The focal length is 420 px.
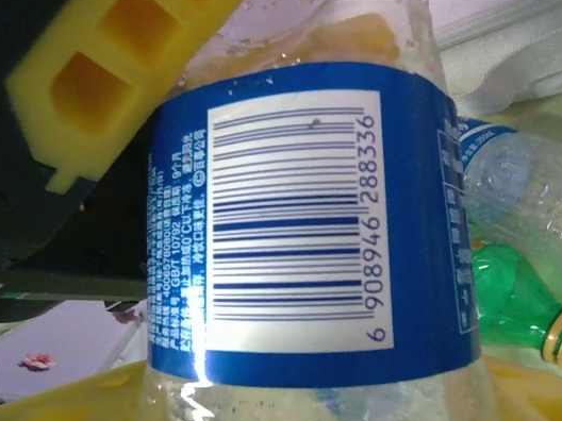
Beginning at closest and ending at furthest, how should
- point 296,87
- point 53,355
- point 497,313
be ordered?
1. point 296,87
2. point 497,313
3. point 53,355

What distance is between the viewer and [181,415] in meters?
0.064

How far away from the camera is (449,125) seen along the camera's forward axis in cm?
7.1

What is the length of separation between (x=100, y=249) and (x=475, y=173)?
0.212 meters

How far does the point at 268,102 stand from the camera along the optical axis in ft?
0.202

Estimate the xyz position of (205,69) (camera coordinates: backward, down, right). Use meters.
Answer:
(-0.066, -0.022, -0.012)

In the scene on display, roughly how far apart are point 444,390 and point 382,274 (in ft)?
0.067

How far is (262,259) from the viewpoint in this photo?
6.0cm

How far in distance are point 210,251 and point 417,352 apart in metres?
0.034

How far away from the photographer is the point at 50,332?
630 millimetres

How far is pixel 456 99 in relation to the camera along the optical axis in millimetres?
288

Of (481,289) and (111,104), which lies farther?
(481,289)

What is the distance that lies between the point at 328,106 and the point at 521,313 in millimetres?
191

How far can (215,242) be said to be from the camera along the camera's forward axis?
0.063 metres

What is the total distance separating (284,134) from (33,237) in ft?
0.135

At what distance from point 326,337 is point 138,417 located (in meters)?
0.037

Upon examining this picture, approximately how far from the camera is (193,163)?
0.216 ft

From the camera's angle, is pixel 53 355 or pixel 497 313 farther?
pixel 53 355

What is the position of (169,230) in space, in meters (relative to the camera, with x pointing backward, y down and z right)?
(-0.068, 0.003, -0.018)

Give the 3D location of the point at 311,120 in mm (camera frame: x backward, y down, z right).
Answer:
(-60, -13, 4)

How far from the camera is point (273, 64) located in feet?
0.211

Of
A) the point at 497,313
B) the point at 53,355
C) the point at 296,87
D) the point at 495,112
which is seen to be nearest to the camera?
the point at 296,87

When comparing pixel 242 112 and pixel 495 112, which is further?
pixel 495 112
